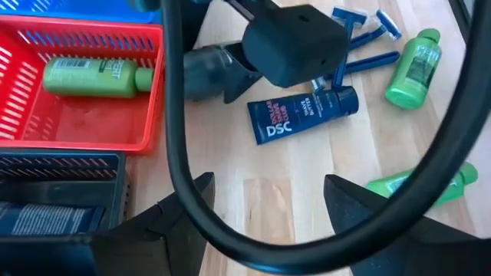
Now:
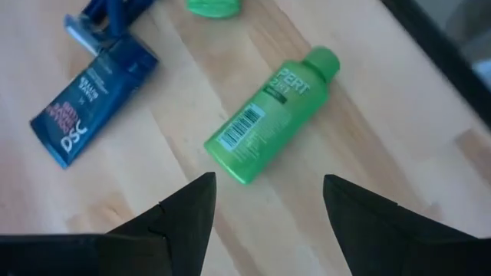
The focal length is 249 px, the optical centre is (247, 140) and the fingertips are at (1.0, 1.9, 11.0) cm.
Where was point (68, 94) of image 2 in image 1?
[289, 102]
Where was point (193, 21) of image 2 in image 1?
[379, 98]
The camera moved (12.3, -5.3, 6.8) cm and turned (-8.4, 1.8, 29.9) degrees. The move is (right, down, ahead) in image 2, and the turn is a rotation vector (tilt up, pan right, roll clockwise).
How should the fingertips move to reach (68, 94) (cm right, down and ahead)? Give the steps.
In image 1: (289, 102)
Lens distortion: small
Corrected for the turn = (289, 102) rotated by (8.4, -1.8, -29.9) degrees = (248, 51)
Parallax in x = 248 − 68 = 180 px
Pixels from centre = 248 − 247 = 1 px
Depth = (focal length × move right − pixels from centre × move ahead) / parallax = (249 × 12.3 − 1 × 6.8) / 180 = (3062.7 − 6.8) / 180 = 3055.9 / 180 = 17.0 cm
Right of the camera ≈ -12.4 cm
Down from the camera ≈ -3.1 cm
Offset = (right, down, depth) − fingertips = (-12.4, -3.1, 17.0) − (1.0, 1.9, 11.0) = (-13.4, -5.0, 6.0) cm
Would the fingertips close on that exact spot? no
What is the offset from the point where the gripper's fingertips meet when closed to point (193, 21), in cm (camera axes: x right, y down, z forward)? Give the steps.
In image 1: (379, 98)
Lens distortion: small
Corrected for the turn = (379, 98) rotated by (8.4, -1.8, -29.9) degrees = (327, 0)
Parallax in x = 327 − 193 = 134 px
Pixels from centre = 327 − 247 = 80 px
Depth = (focal length × move right − pixels from centre × move ahead) / parallax = (249 × 12.3 − 80 × 6.8) / 134 = (3062.7 − 544) / 134 = 2518.7 / 134 = 18.8 cm
Right of the camera = (x − centre x) × depth / focal length = (193 − 247) × 18.8 / 249 = -4.1 cm
Down from the camera = (y − centre y) × depth / focal length = (21 − 140) × 18.8 / 249 = -9.0 cm
Offset = (right, down, depth) − fingertips = (-4.1, -9.0, 18.8) − (1.0, 1.9, 11.0) = (-5.1, -10.9, 7.8) cm
Would the fingertips close on that exact spot? no
